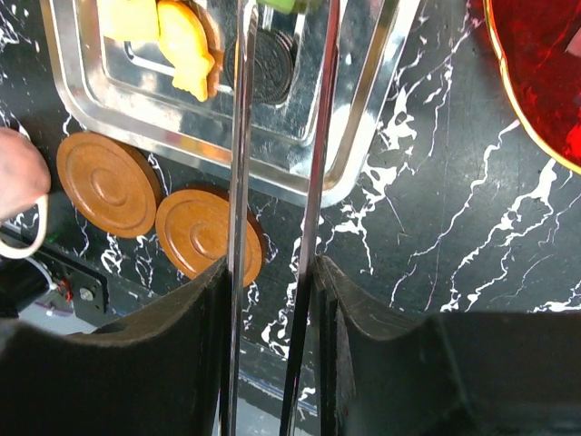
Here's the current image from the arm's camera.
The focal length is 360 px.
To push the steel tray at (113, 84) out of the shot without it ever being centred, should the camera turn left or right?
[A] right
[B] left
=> [A] right
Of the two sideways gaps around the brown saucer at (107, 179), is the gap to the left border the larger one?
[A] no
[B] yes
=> [A] no
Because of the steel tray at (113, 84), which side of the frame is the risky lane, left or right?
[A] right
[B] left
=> [B] left
